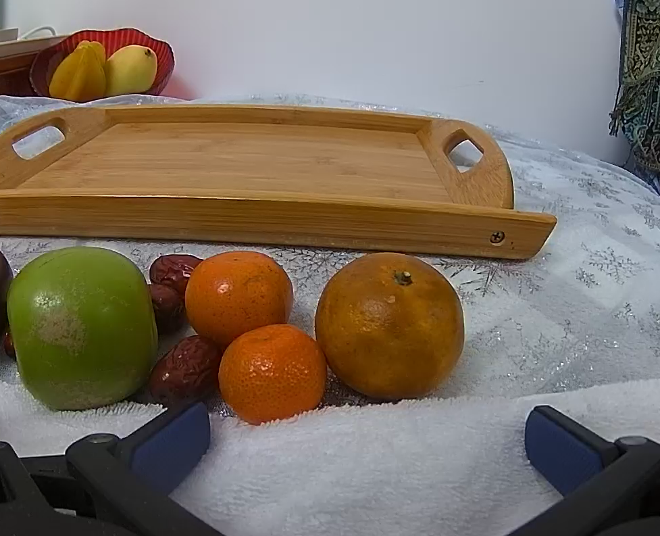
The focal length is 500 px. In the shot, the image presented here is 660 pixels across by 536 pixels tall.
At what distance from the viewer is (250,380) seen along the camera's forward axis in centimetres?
15.2

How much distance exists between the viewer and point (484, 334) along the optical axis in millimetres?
203

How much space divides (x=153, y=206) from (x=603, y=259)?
0.26m

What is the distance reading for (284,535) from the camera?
0.361 feet

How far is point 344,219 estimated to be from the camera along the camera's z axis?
0.24m

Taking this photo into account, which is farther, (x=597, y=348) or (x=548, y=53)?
(x=548, y=53)

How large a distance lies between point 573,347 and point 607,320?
35 mm

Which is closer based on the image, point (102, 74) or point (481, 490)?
point (481, 490)

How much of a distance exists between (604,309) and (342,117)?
31.7 cm

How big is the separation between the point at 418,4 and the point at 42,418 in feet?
2.44

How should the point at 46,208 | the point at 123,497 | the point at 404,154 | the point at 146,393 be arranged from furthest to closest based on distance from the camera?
the point at 404,154, the point at 46,208, the point at 146,393, the point at 123,497

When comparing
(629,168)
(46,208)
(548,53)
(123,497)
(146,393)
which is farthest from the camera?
(548,53)

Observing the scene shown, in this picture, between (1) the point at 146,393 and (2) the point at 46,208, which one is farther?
(2) the point at 46,208

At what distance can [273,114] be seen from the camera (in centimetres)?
46.4

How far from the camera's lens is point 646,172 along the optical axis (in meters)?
0.58

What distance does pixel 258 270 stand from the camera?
184 mm

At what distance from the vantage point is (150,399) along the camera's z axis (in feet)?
0.52

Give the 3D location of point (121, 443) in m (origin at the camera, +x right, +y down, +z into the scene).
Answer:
(-0.043, 0.035, 0.093)

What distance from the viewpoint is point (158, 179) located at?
0.31 metres

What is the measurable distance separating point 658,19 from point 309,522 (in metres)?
0.83

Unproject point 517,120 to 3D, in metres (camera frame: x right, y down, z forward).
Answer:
(0.299, -0.241, 0.747)

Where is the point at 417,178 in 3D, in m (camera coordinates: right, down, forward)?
(0.060, -0.062, 0.338)

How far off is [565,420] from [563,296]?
5.40 inches
